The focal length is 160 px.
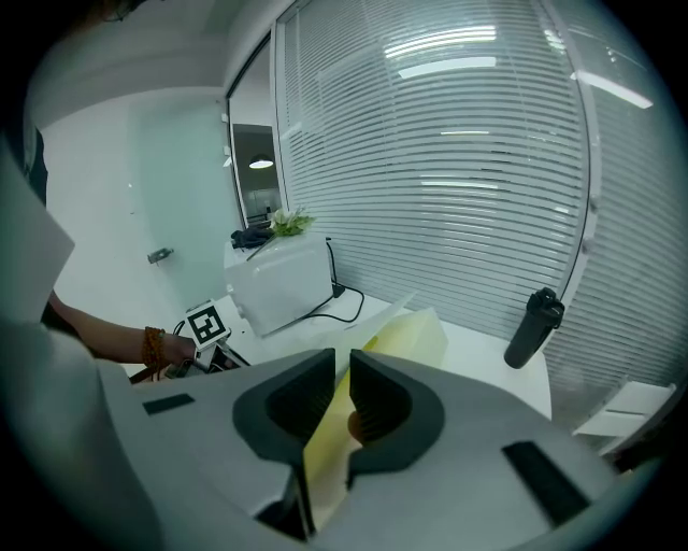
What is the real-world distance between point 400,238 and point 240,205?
1.558 metres

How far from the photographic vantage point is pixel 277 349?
0.427m

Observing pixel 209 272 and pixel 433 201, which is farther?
pixel 209 272

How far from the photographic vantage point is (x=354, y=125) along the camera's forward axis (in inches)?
17.30

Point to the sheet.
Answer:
(403,328)

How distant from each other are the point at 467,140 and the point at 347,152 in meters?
0.379

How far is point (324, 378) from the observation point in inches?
3.60

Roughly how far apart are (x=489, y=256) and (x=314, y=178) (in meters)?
0.695

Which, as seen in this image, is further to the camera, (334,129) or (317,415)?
(334,129)

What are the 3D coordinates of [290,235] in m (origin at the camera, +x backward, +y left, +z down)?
(-0.544, 0.188, -0.129)

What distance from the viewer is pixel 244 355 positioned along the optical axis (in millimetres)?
400

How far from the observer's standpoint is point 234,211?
4.387 ft

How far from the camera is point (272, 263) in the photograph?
41.3cm

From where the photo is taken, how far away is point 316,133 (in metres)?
0.542

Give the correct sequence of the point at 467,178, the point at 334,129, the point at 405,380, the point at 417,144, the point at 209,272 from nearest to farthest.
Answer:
the point at 405,380 < the point at 467,178 < the point at 417,144 < the point at 334,129 < the point at 209,272

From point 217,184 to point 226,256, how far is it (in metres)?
1.342

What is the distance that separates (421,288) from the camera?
506 millimetres

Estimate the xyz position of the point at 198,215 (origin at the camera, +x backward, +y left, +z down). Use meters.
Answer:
(-1.089, 1.273, -0.490)
